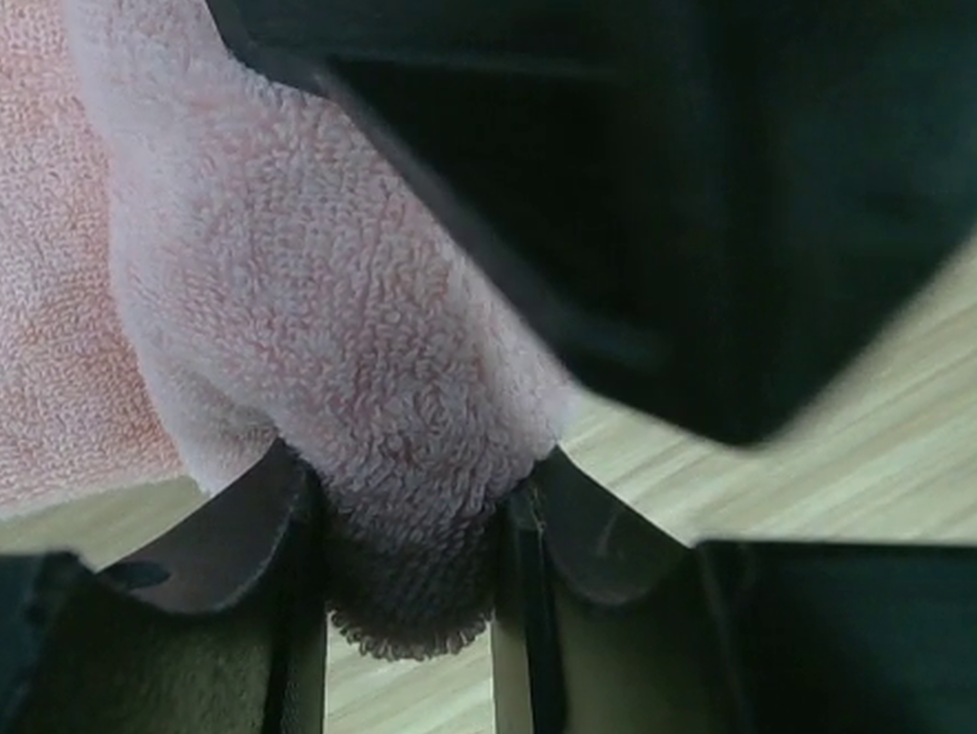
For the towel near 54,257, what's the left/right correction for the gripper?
6.7 centimetres left
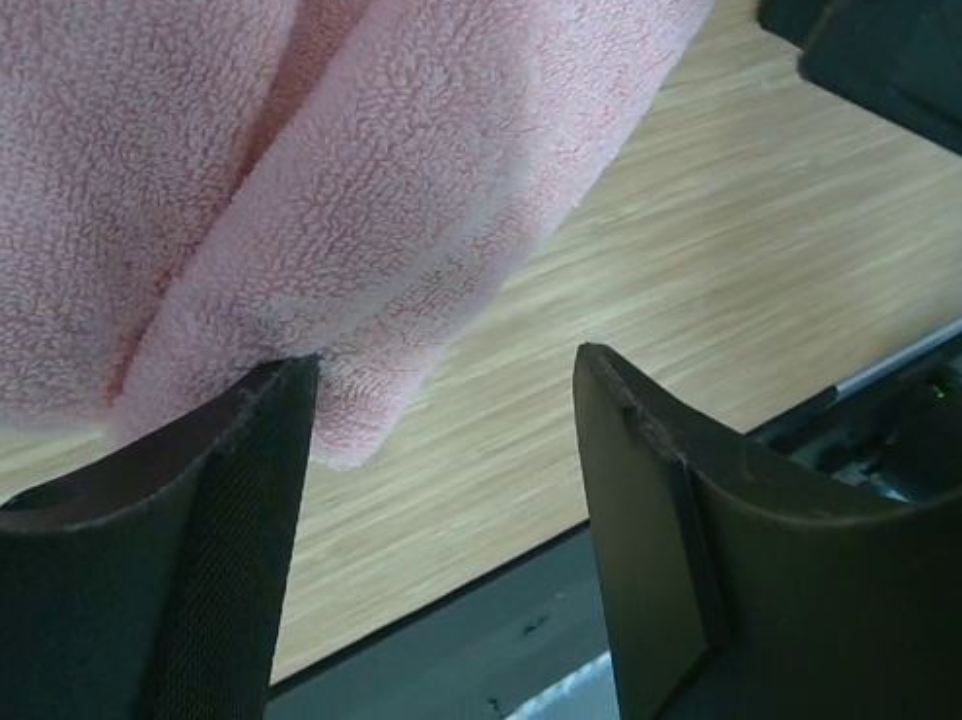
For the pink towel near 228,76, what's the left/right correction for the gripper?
3.7 centimetres left
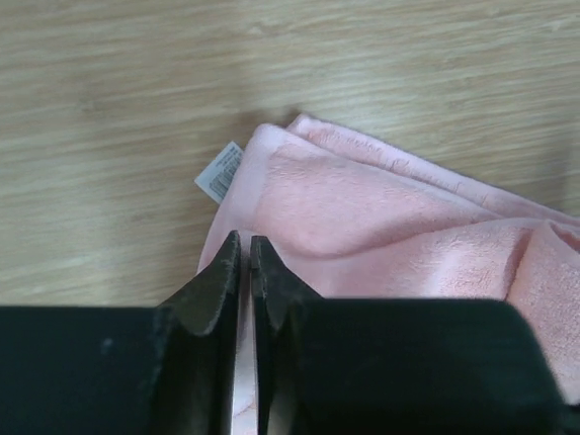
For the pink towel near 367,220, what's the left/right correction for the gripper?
6.2 centimetres right
